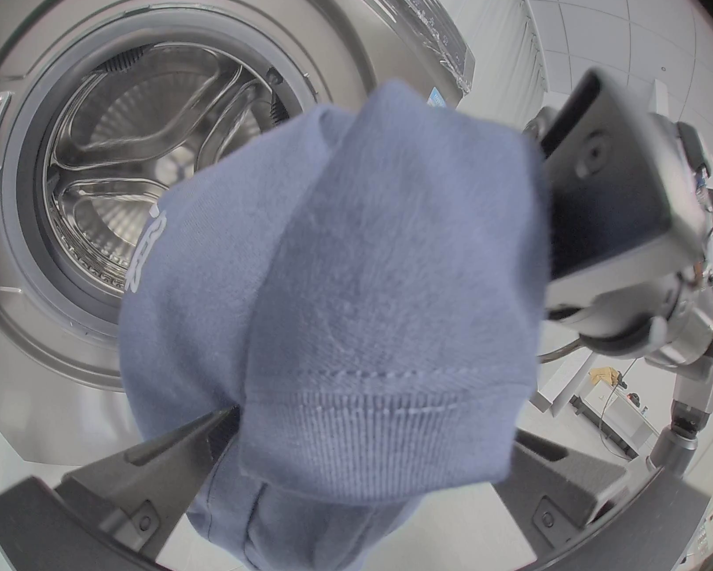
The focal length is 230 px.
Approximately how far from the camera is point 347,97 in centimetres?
19.7

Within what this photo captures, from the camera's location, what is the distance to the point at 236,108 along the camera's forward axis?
331 millimetres

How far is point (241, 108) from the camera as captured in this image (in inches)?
13.31

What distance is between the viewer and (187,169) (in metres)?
0.33

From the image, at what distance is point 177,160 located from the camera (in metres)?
0.31

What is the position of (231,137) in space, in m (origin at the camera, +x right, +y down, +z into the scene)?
(-0.235, -0.287, 0.356)

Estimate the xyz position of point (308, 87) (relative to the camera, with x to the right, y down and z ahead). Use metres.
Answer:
(-0.041, -0.182, 0.168)

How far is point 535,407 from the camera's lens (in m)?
1.22

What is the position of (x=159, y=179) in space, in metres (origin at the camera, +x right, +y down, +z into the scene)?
(-0.358, -0.202, 0.312)

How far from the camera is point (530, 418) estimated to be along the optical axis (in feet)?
3.48

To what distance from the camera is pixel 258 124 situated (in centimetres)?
37.3

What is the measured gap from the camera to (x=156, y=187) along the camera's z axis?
1.030 ft
